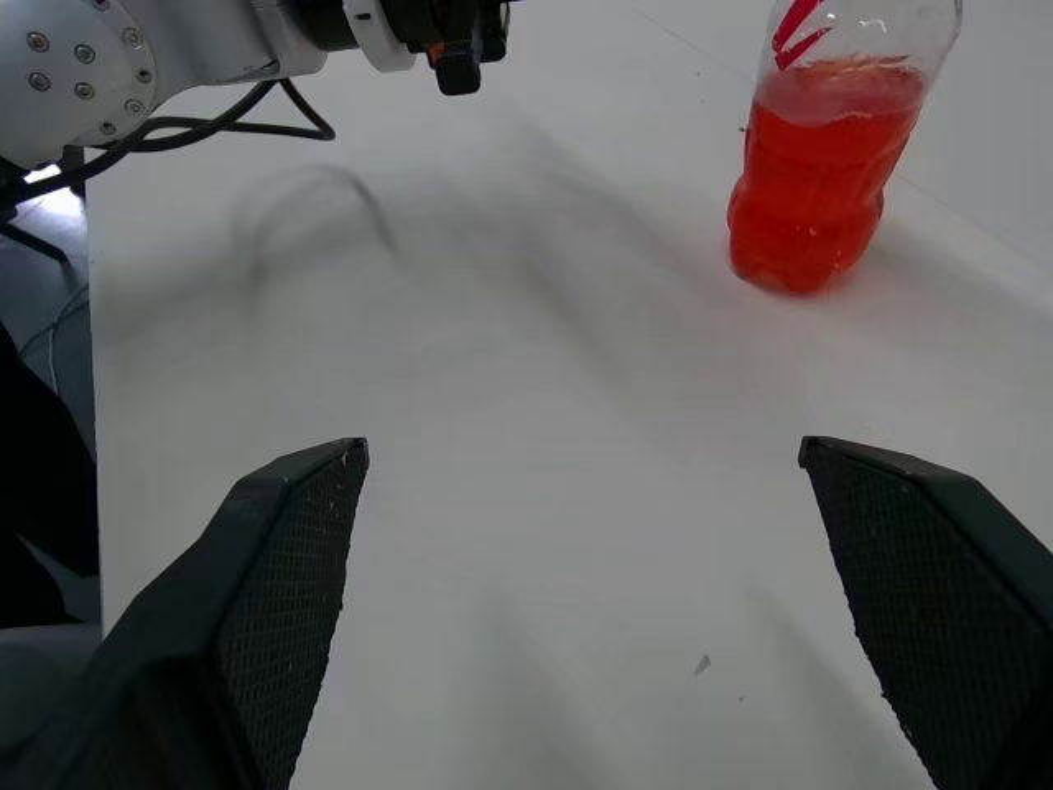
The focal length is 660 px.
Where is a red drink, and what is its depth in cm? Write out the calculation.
Location: (818, 183)
Edges: (749, 119), (902, 153)
Span in pixels = √((902 - 749)² + (153 - 119)²) = 157 px
Real span ≈ 5.4 cm
Distance = focal length × real span / span in pixels = 660 × 5.4 / 157 = 22.7 cm
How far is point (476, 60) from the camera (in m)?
0.226
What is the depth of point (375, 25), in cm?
21.8
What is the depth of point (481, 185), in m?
0.332
